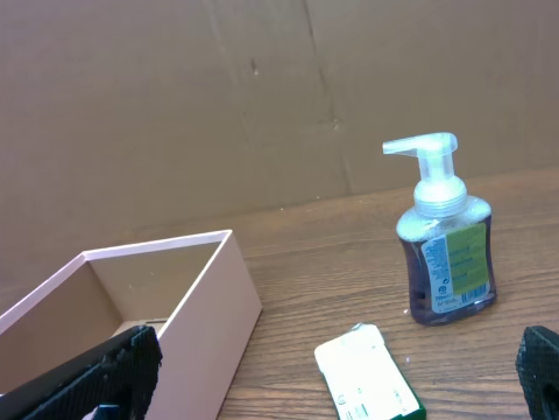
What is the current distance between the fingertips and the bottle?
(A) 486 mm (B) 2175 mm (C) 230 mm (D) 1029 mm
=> C
